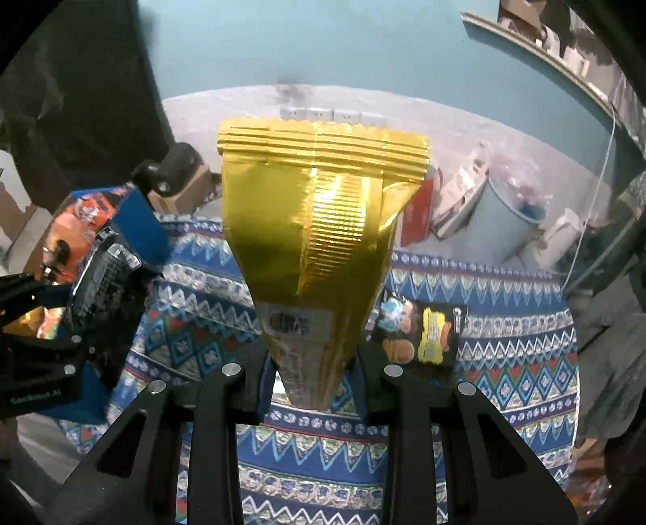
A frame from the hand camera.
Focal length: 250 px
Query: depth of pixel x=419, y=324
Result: ~24.2cm.
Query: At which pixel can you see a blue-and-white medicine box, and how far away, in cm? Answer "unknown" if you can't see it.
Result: unknown
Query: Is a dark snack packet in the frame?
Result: Yes.
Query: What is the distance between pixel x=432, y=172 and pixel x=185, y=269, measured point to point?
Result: ~65.2cm.
